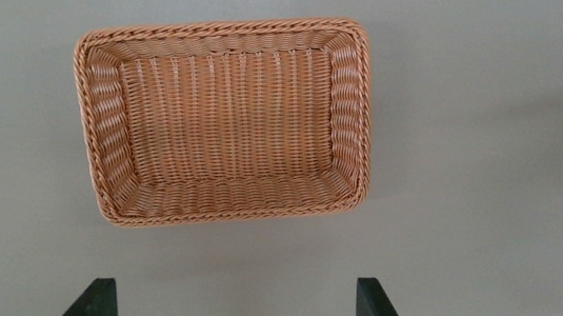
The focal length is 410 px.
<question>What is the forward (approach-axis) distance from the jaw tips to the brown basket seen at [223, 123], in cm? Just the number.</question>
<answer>38.8</answer>
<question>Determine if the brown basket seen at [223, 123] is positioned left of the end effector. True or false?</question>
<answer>True</answer>
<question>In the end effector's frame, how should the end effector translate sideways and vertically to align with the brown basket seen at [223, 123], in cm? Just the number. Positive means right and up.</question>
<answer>[-4.3, 4.1]</answer>
